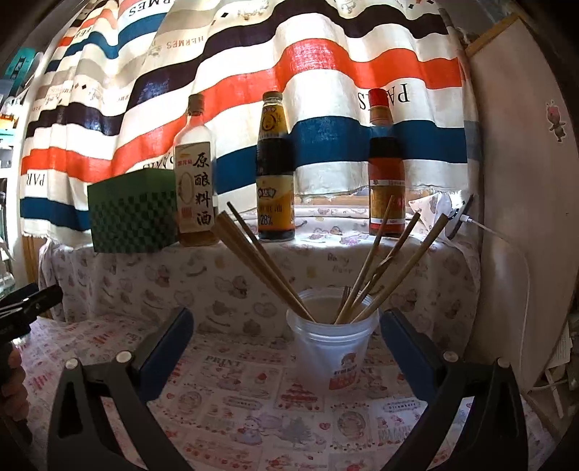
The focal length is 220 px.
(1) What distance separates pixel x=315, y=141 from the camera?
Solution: About 0.267 m
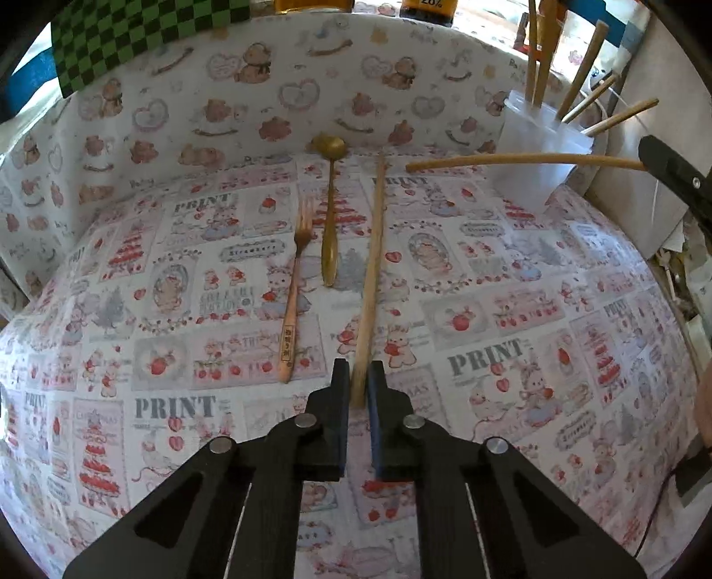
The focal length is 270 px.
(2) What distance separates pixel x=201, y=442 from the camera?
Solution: About 0.103 m
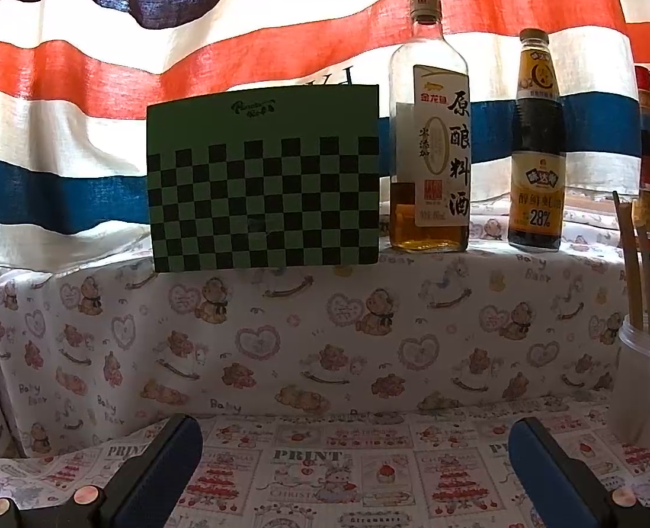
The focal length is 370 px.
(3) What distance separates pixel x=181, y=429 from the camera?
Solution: About 0.092 m
